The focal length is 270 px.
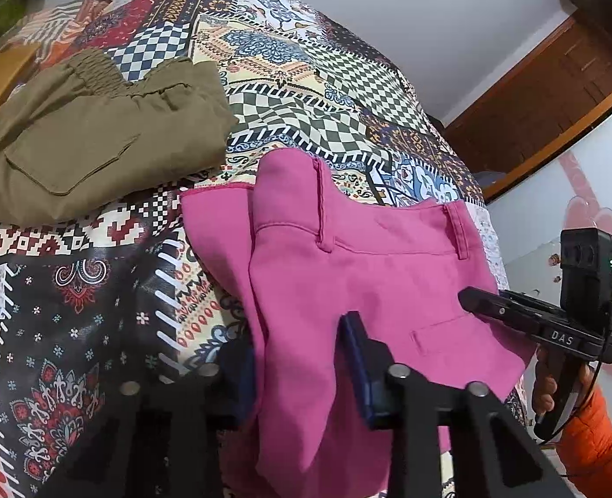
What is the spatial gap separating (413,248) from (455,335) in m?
0.065

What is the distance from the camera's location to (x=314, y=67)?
303 mm

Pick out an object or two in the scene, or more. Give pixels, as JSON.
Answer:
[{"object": "quilt", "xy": [63, 298]}, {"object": "orange sleeve", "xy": [602, 442]}, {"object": "wooden door", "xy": [544, 101]}]

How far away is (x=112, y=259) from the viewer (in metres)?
0.134

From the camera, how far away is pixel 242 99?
24.1 centimetres

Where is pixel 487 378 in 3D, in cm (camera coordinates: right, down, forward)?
(11.8, 8.3, 13.0)

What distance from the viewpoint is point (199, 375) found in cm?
7.5

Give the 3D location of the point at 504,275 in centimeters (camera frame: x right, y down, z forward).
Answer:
(33.8, 4.4, 36.6)

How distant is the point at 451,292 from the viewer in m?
0.176

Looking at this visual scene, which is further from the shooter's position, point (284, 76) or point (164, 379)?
point (284, 76)

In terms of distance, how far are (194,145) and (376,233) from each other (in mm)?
122

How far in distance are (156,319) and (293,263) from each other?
0.068m

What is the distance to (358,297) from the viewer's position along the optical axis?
12.6cm

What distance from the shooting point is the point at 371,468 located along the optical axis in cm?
8.3

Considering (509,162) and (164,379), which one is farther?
(509,162)

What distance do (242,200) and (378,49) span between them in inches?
70.75

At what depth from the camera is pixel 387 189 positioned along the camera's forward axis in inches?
9.94

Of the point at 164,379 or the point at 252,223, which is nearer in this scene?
the point at 164,379
